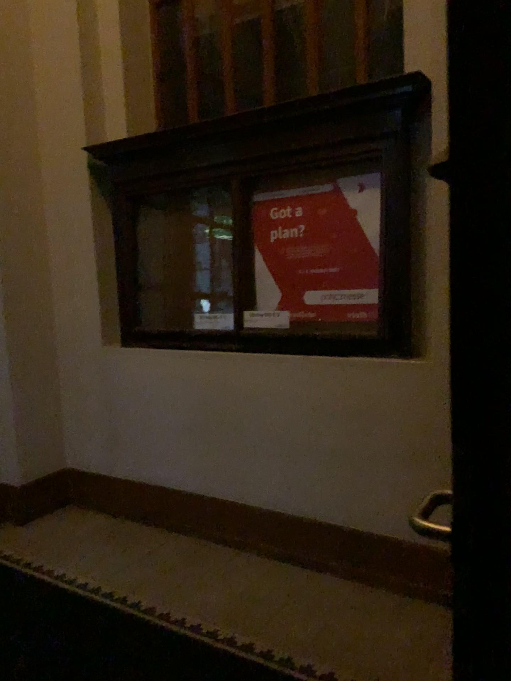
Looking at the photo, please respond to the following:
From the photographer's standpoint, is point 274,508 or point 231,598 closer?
point 231,598

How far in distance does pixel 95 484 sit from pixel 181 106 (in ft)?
7.38

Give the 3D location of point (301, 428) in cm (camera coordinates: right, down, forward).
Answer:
(21, 43, 256)

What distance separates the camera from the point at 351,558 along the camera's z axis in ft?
8.03

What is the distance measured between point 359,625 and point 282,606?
314mm

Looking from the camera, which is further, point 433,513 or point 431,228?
point 431,228

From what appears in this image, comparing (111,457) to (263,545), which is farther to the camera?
(111,457)

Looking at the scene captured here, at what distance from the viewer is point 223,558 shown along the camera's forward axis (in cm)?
264

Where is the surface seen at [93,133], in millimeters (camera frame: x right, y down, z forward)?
(-886, -1099, 3094)

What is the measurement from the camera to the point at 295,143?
8.11 ft

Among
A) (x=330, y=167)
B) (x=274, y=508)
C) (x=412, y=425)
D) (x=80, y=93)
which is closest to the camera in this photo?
(x=412, y=425)

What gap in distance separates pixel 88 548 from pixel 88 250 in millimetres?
1603

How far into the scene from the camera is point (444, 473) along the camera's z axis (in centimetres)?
225

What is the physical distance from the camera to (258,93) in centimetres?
313

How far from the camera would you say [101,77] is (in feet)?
10.0

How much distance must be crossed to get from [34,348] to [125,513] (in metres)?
1.07

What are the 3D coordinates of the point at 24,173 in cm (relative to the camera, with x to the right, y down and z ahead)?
(-128, -89, 312)

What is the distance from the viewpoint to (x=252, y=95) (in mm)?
3156

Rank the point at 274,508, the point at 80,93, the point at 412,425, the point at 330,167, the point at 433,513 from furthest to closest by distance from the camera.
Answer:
the point at 80,93
the point at 274,508
the point at 330,167
the point at 412,425
the point at 433,513

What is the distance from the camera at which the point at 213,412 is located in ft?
9.29

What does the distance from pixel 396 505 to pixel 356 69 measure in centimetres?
197

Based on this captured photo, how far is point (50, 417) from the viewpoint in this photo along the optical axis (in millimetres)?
3363

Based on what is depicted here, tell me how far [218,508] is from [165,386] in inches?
27.1
